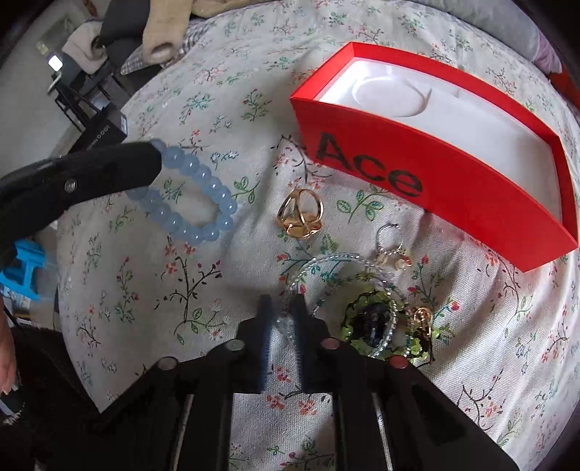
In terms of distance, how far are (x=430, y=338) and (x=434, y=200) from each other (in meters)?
0.07

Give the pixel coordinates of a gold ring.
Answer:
[300,214]

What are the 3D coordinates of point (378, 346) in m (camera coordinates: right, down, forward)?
(0.047, 0.051, 0.096)

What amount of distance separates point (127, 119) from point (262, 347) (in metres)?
0.42

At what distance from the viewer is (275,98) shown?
174 mm

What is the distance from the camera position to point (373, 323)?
0.324ft

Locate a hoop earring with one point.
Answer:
(390, 236)

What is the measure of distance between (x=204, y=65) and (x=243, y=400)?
41.0 centimetres

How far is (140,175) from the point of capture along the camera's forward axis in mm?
72

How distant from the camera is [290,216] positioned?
0.14 m

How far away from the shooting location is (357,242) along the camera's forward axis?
0.405 feet

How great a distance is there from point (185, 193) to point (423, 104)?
0.19m

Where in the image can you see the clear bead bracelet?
(326, 261)

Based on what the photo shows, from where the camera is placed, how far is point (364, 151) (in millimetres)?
108

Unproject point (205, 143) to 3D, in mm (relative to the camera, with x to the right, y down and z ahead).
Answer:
(-69, -89, 174)

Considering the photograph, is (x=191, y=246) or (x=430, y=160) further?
(x=191, y=246)

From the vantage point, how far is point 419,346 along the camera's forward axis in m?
0.09

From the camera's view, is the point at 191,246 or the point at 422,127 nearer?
the point at 422,127

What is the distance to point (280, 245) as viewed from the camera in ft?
0.43
